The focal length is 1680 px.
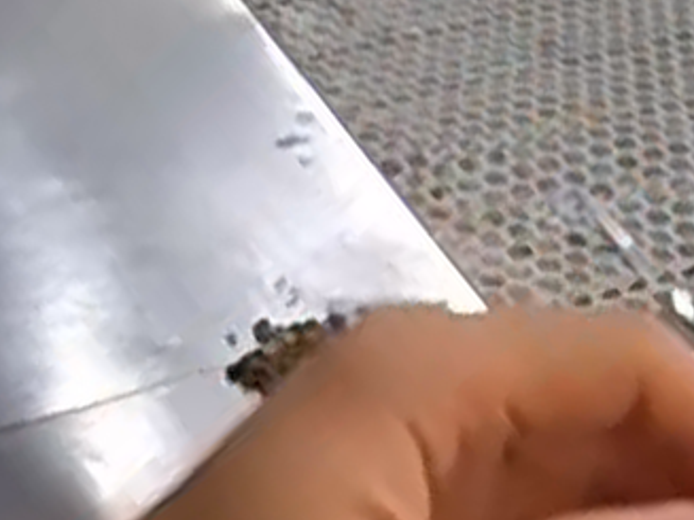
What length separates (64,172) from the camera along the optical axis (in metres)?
0.838

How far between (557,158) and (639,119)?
0.189 ft

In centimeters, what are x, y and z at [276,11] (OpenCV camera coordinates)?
(-4.2, -14.9, 100.6)

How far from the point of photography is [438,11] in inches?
40.12

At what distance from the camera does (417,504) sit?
27.6 centimetres

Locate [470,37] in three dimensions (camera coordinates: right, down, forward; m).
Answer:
(0.073, -0.131, 0.988)

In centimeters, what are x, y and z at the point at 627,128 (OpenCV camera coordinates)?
(14.6, -6.9, 87.2)

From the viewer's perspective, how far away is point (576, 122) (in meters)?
0.879

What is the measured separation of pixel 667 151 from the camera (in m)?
0.853

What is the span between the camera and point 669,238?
2.622ft

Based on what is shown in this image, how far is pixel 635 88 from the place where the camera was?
0.908 m

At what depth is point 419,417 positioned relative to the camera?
0.916 feet

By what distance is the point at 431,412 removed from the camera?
279mm
